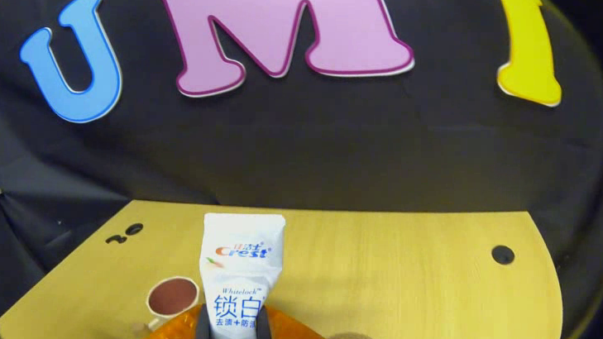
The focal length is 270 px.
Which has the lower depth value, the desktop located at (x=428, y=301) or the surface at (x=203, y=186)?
That's the desktop located at (x=428, y=301).
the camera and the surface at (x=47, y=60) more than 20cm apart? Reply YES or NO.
YES
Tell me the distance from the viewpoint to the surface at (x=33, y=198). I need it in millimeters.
I'd say 529mm.
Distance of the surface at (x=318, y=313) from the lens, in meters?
0.343m or so.
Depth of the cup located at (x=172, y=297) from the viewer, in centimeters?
28.9cm.
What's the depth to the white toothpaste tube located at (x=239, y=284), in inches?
4.9in, roughly.
